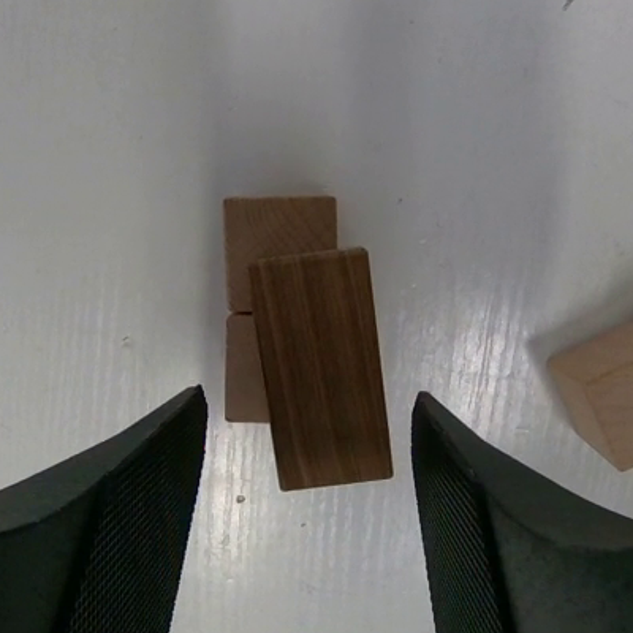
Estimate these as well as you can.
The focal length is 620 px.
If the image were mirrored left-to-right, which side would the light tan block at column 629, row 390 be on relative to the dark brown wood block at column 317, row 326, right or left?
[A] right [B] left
B
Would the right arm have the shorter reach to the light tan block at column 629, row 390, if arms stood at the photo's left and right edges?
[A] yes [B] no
A
